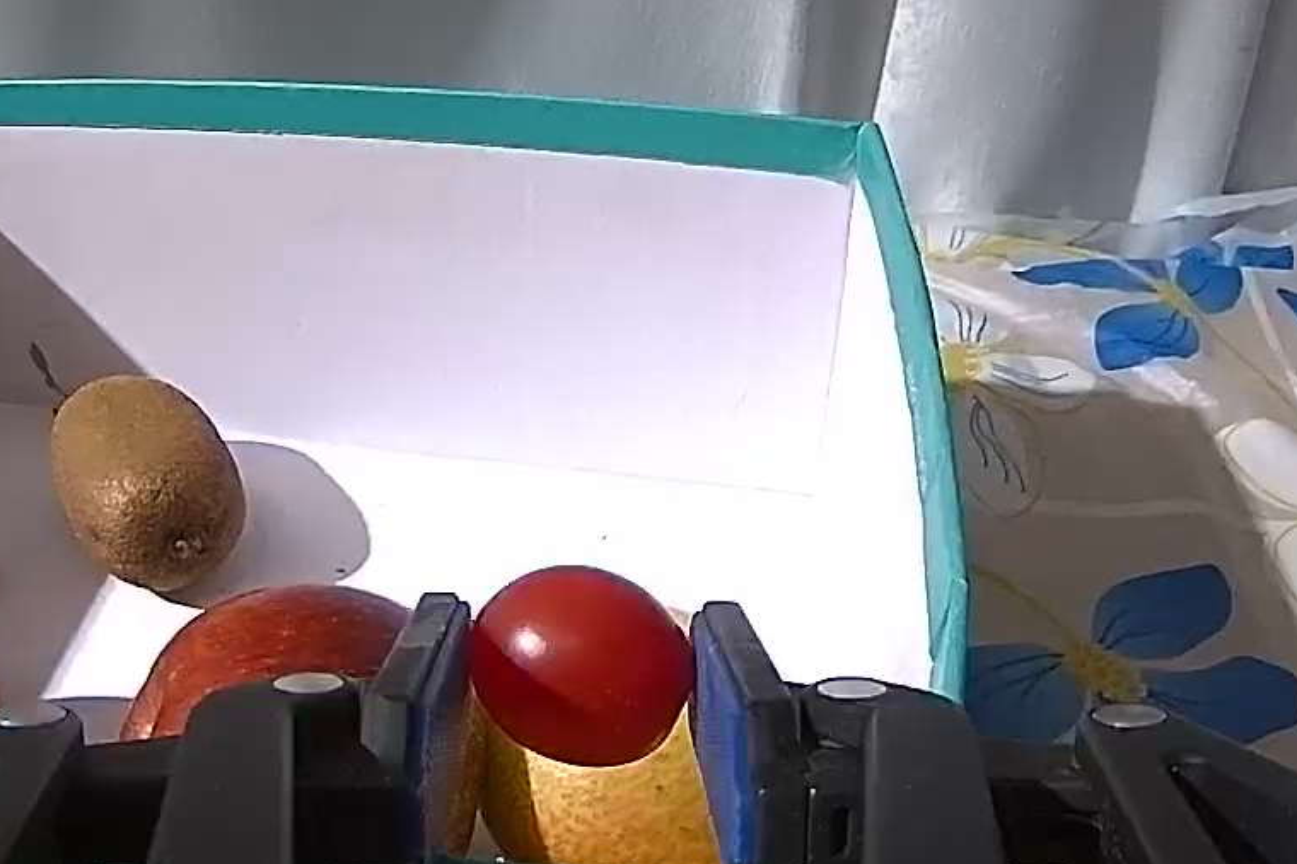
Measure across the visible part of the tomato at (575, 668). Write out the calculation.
Physical span ≈ 2.1 cm
Edge pixels: (525, 744), (632, 584)
Span in pixels = √((632 - 525)² + (744 - 584)²) = 192 px
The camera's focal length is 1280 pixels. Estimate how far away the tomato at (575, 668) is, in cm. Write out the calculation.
Depth = focal length · physical span / span in pixels = 1280 · 2.1 / 192 = 14.0 cm
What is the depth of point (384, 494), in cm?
34.0
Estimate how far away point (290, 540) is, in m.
0.324
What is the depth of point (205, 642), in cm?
20.9
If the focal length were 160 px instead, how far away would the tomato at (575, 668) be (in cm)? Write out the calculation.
Depth = focal length · physical span / span in pixels = 160 · 2.1 / 192 = 1.8 cm
